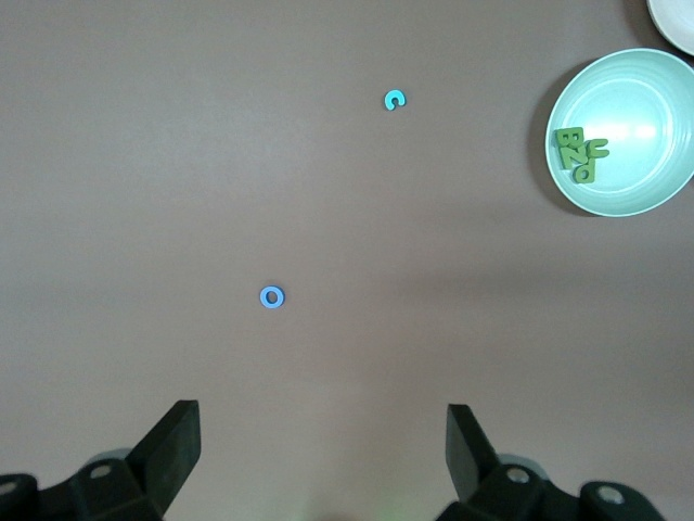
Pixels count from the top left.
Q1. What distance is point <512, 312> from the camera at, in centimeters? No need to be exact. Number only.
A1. 59

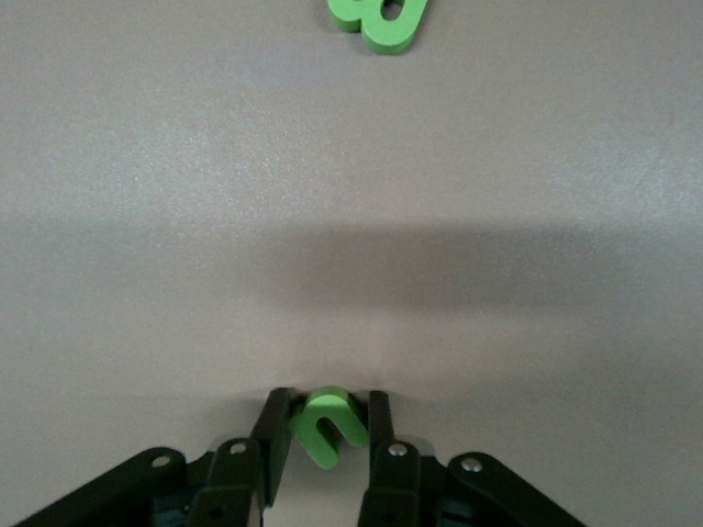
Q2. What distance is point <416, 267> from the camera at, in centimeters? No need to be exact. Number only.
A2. 15

